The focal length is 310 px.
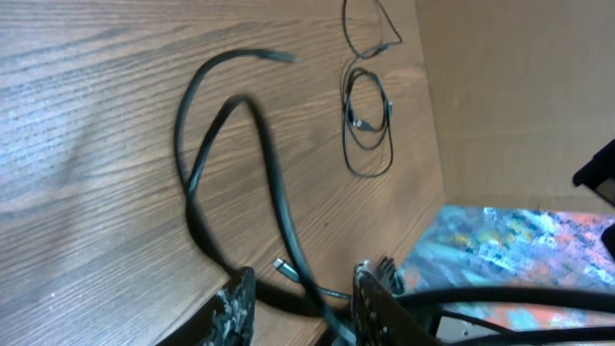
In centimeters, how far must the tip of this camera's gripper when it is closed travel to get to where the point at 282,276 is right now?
37.2

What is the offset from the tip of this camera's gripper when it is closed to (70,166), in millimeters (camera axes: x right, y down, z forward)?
(-203, -40, 169)

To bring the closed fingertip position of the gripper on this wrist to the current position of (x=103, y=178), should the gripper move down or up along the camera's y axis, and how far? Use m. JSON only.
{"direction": "up", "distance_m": 0.029}

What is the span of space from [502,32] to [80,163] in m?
0.874

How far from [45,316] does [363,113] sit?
542mm

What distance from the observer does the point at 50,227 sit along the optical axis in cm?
25.4

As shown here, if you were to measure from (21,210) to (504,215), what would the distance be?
1.044 meters

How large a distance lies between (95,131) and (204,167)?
0.112m

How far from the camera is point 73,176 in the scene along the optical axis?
10.48 inches

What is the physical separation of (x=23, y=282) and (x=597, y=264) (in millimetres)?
1138

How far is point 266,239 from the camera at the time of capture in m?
0.427

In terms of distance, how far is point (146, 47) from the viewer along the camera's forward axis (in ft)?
1.026

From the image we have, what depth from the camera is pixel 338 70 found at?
0.559m

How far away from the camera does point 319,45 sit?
1.705 feet

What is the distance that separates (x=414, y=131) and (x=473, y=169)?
0.813 ft

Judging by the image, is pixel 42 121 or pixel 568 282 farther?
pixel 568 282

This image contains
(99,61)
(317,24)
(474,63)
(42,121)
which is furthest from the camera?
(474,63)

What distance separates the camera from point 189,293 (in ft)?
1.126

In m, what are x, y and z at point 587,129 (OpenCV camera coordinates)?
(0.642, -0.102, 0.710)

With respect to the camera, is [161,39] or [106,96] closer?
[106,96]

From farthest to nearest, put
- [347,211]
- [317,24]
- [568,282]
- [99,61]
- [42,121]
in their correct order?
[568,282], [347,211], [317,24], [99,61], [42,121]

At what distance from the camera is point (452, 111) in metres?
0.874

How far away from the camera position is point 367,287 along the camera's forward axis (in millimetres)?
79

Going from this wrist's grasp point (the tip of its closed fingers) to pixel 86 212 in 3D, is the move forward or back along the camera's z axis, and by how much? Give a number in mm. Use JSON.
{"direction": "forward", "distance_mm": 177}

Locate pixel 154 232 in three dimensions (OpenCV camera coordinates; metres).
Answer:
(-0.157, 0.060, 0.316)

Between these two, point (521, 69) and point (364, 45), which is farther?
point (521, 69)

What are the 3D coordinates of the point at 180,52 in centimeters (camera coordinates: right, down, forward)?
(-14.0, -13.2, 33.9)
